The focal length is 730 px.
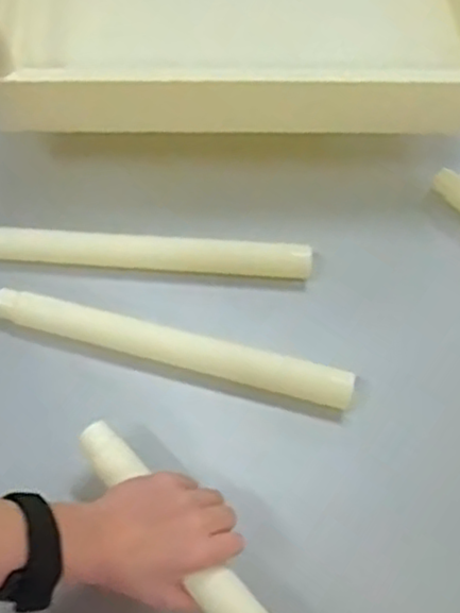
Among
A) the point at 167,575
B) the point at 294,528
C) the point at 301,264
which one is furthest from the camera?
the point at 301,264

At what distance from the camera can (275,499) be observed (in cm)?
60.9

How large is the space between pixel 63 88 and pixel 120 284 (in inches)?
7.26

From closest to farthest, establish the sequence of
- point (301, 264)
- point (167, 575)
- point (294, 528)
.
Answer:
point (167, 575), point (294, 528), point (301, 264)

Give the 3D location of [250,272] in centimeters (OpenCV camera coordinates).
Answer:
(1.8, -3.2, 67.8)

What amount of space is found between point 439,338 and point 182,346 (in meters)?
0.232

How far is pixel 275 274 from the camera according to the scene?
67.6cm

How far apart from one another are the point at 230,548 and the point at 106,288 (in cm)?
27.6

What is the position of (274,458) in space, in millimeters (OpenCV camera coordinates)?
(36, 125, 622)

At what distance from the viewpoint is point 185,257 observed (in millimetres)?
674

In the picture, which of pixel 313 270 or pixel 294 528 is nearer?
pixel 294 528

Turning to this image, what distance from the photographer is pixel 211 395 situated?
633 mm

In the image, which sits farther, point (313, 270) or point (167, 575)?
point (313, 270)

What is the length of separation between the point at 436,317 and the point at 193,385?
8.98 inches

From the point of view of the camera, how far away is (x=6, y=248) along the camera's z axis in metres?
0.654

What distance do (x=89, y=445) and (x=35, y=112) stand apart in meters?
0.301

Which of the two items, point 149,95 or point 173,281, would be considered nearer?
point 149,95

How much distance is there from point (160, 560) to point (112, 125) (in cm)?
37.9

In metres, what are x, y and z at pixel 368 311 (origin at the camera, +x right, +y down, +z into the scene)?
(0.127, 0.004, 0.683)

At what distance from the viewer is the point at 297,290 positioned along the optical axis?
692 millimetres

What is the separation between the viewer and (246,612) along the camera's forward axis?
48.5cm

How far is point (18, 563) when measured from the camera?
41.4 centimetres

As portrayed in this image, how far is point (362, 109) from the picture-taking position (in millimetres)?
650
